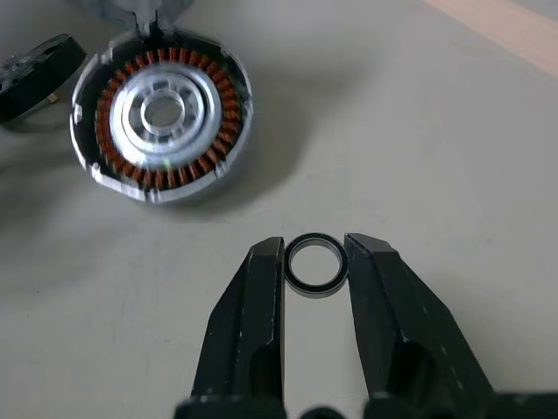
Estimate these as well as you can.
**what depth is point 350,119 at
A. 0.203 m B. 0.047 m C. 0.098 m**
A.

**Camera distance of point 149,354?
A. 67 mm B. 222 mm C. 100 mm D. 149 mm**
D.

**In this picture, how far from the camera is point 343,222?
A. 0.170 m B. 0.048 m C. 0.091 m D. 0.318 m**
A.

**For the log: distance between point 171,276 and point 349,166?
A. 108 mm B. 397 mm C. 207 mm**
A.

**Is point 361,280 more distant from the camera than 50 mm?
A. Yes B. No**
A.

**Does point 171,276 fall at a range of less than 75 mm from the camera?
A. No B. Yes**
A.

